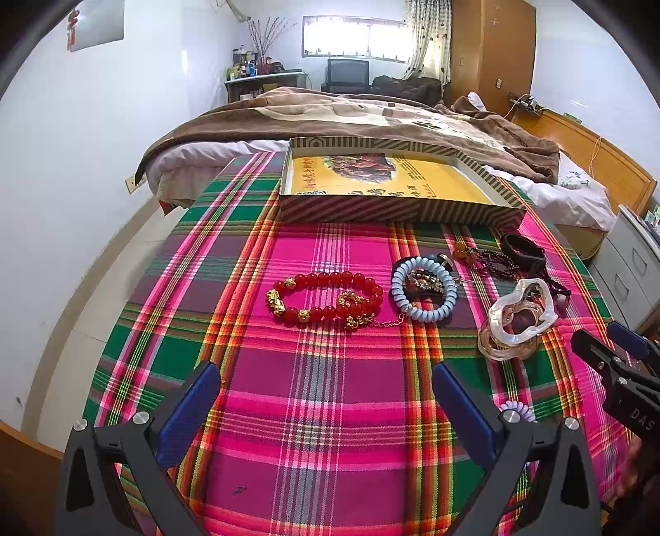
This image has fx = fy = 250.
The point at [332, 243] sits 0.24 m from the camera.
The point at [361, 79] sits 1.92 m from the camera.
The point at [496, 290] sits 0.20 m from the camera.
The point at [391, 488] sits 0.11 m from the camera.
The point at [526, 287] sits 0.16 m from the camera.
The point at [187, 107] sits 1.33 m from the camera.
